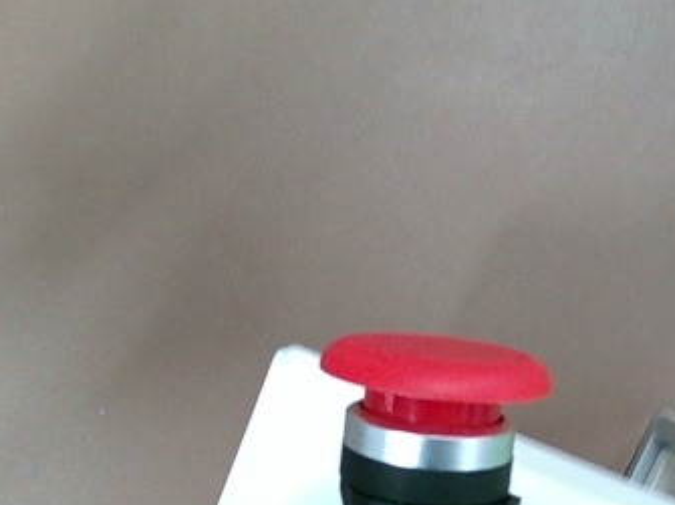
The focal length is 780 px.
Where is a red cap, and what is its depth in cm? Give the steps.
Location: (434, 385)
Endpoints: (338, 376), (547, 392)
Apparent span = sqrt((547 - 338)^2 + (392 - 376)^2) = 210 px
True span: about 3.5 cm
Distance from the camera = focal length * true span / apparent span = 780 * 3.5 / 210 = 13.0 cm
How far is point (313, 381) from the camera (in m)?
0.248
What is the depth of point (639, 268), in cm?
40.3
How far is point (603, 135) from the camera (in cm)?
39.3
